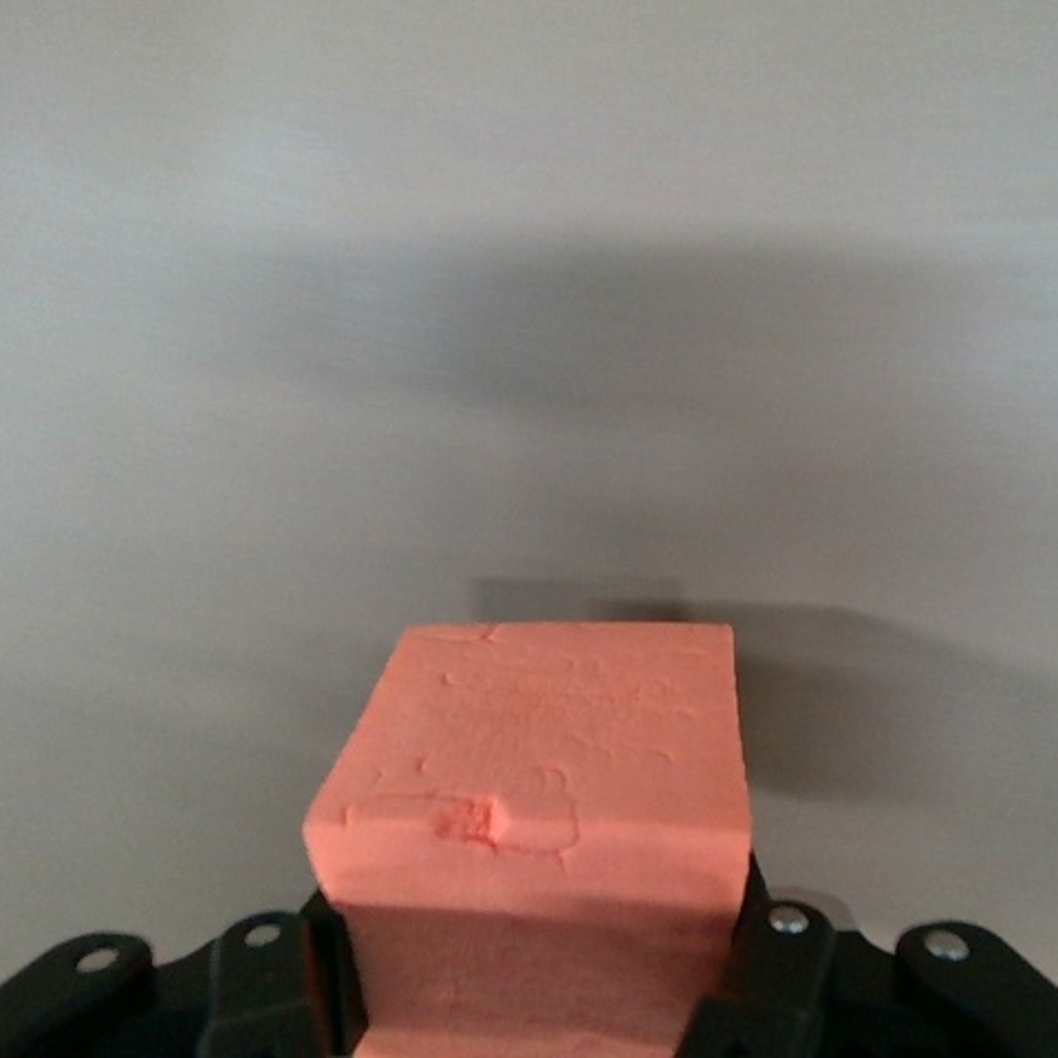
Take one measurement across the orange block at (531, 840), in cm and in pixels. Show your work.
Real span: about 5.9 cm
Edge pixels: (307, 840), (748, 840)
Span in the image = 748 - 307 = 441 px
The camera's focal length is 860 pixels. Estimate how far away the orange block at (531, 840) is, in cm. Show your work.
Distance from the camera = focal length * real span / span in the image = 860 * 5.9 / 441 = 11.5 cm
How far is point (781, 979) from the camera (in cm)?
10.2
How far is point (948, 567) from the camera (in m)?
0.173
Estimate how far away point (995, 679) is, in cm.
17.5
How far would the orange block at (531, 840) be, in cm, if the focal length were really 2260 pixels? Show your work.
Distance from the camera = focal length * real span / span in the image = 2260 * 5.9 / 441 = 30.2 cm
